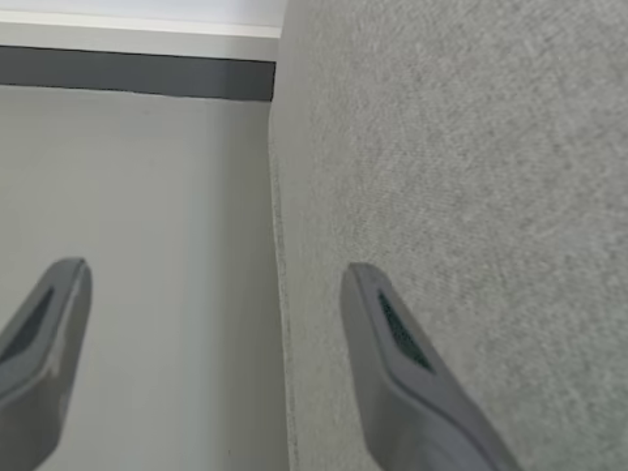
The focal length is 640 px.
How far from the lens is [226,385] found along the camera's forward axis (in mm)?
399

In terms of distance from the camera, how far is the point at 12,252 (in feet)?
1.374

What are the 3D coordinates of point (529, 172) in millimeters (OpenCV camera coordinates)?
(39, -12, 123)

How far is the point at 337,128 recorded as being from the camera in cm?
20.7

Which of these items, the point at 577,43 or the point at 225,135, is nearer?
the point at 577,43

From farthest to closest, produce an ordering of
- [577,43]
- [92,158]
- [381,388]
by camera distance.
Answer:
[92,158], [577,43], [381,388]

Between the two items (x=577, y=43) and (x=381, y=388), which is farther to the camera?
(x=577, y=43)

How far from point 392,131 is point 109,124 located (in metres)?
0.396

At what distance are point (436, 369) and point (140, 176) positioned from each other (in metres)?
0.431

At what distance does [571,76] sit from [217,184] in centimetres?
39.3

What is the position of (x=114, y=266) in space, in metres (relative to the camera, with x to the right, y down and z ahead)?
(-0.141, 0.022, 0.431)

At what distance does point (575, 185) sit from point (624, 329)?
27 millimetres

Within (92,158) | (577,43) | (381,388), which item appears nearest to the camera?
(381,388)

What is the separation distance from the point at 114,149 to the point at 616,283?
1.479ft

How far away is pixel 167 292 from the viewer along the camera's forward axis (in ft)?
1.408

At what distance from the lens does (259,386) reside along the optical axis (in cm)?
40.4

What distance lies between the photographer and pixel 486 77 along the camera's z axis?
14.2 cm

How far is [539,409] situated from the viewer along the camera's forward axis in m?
0.106

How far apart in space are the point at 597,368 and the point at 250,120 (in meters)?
0.471

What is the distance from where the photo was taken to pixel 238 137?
0.531 metres

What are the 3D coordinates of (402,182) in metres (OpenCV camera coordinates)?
(0.021, -0.013, 0.160)

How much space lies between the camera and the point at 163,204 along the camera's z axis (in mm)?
475

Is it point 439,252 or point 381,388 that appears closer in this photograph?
point 381,388
